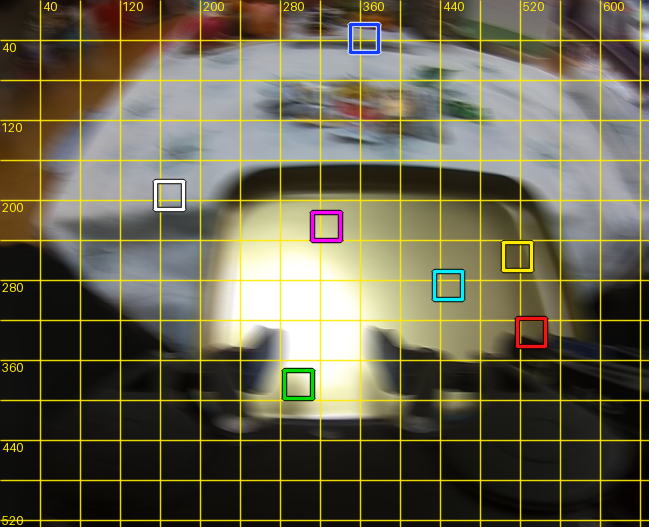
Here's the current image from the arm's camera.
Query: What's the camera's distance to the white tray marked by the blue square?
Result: 43 centimeters.
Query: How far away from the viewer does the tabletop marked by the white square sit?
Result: 29 centimeters.
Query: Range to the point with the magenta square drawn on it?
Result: 26 centimeters.
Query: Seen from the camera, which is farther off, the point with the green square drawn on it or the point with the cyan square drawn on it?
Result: The point with the cyan square drawn on it.
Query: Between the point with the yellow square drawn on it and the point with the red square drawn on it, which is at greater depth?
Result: The point with the yellow square drawn on it.
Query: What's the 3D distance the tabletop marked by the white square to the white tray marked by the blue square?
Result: 44 centimeters.
